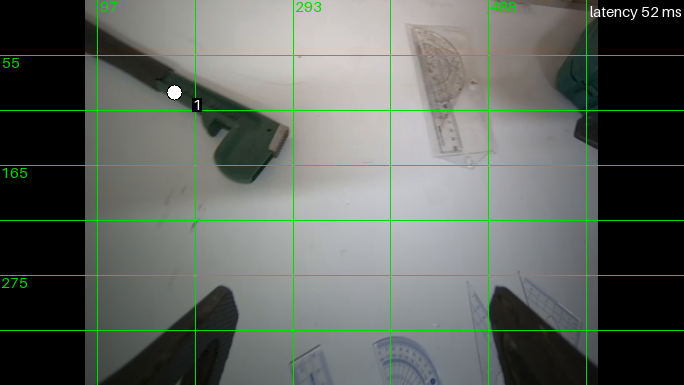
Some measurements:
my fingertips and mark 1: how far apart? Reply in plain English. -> About 23.9 cm from mark 1.
